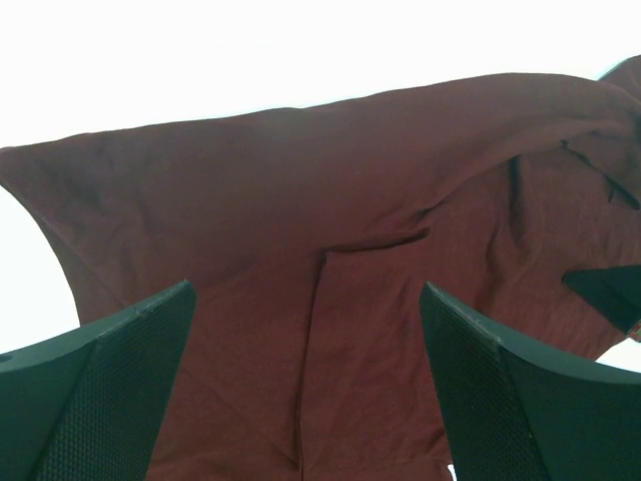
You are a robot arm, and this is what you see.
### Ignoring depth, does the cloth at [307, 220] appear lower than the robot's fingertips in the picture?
no

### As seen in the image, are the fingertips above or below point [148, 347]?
above

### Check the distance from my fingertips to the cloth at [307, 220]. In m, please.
0.148 meters

